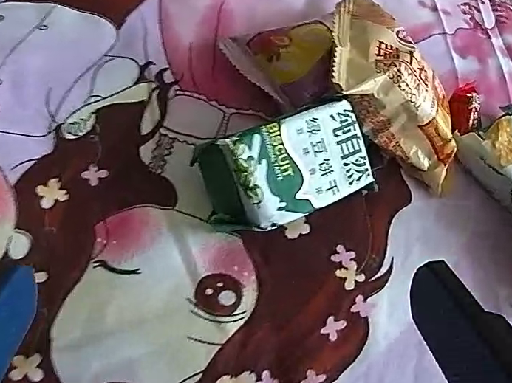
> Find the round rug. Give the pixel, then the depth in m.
I can't spot any round rug.
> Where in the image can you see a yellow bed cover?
This photo doesn't show any yellow bed cover.
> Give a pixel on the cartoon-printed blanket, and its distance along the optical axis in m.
(74, 293), 0.162 m
